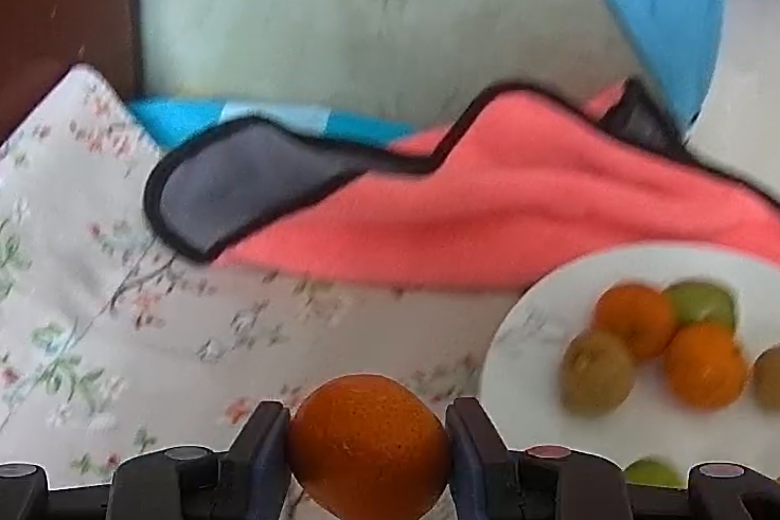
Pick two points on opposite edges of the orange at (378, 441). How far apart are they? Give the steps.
Physical size ≈ 2.6 cm
Opposite edges: (317, 503), (420, 400)
Size in pixels = √((420 − 317)² + (503 − 400)²) = 146 px
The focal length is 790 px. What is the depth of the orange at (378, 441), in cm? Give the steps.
Distance = focal length × physical size / size in pixels = 790 × 2.6 / 146 = 14.1 cm
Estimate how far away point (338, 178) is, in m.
0.306
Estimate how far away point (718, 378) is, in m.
0.267
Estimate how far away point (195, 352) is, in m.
0.291
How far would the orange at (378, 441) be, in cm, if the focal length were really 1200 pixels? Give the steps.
Distance = focal length × physical size / size in pixels = 1200 × 2.6 / 146 = 21.4 cm
